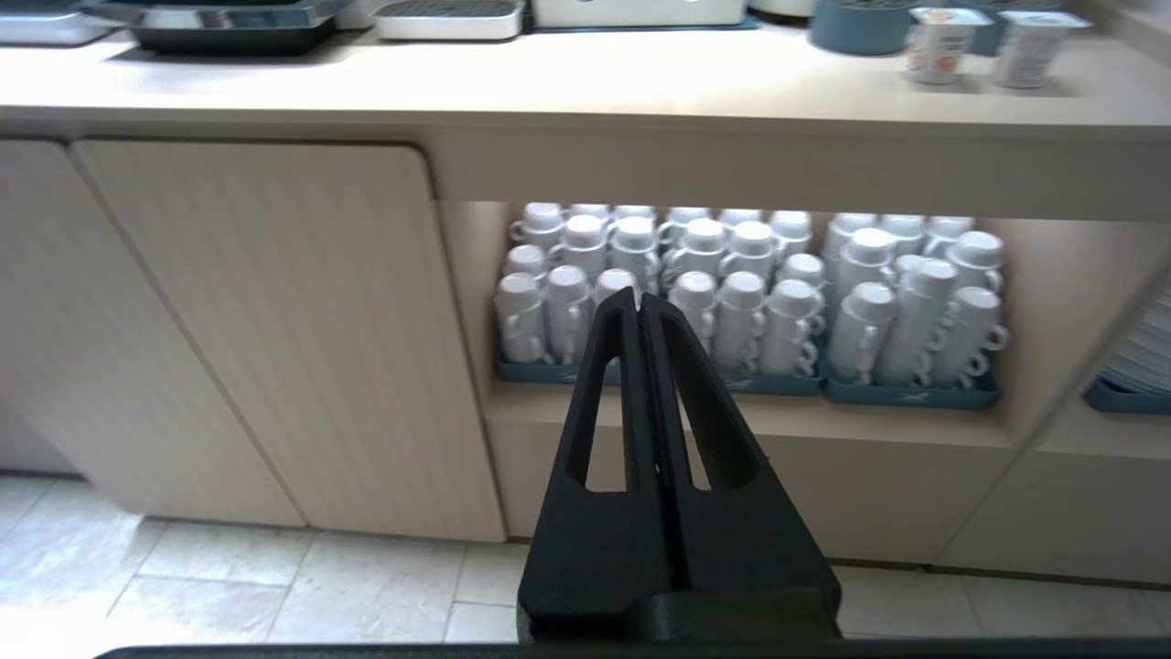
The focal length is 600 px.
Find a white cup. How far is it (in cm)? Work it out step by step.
Pixel: (567, 285)
Endpoints: (564, 265), (573, 364)
Size in pixels = √((573 − 564)² + (364 − 265)²) = 99 px
True size ≈ 15.5 cm
Depth = focal length × true size ÷ size in pixels = 600 × 15.5 ÷ 99 = 93.9 cm
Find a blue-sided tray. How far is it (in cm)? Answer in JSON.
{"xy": [1108, 399], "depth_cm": 92.5}
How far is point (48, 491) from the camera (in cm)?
131.8
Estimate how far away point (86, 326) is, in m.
0.855
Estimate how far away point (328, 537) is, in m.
1.221
